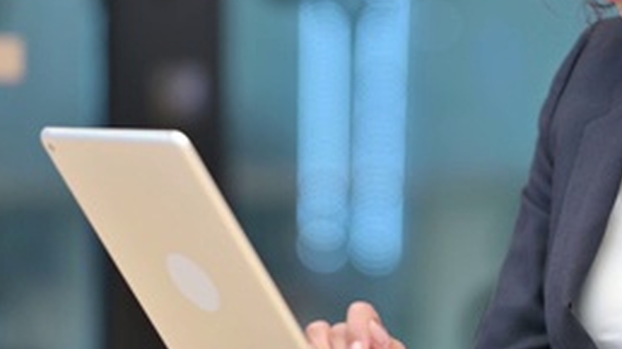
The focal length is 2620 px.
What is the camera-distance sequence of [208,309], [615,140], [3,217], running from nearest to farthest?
[208,309] → [615,140] → [3,217]

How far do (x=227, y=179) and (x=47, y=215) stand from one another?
0.35 metres

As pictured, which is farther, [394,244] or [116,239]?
[394,244]

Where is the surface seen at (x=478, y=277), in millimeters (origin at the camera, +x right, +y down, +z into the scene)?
(325, 201, 5069)

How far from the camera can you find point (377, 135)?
494cm

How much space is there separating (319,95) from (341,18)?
15 cm

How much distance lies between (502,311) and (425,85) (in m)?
2.58

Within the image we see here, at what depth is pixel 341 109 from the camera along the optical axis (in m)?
4.92

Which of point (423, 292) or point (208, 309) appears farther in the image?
point (423, 292)

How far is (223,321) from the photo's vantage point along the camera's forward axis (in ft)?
6.21

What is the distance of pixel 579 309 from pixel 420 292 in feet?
9.02

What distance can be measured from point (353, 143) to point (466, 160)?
0.25 metres

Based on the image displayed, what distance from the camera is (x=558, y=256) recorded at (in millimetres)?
2300

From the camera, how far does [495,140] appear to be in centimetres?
505

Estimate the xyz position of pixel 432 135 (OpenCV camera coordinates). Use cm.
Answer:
(23, -7, 499)

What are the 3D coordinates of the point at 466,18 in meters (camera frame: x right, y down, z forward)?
(0.30, -0.30, 5.02)

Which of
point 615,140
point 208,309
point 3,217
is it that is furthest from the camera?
point 3,217

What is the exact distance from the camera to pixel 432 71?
4.99m

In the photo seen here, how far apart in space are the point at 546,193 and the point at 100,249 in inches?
94.8

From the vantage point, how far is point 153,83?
4769 millimetres

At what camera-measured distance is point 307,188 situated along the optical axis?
16.1 feet

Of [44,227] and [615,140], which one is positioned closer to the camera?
[615,140]

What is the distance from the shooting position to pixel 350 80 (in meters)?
4.91
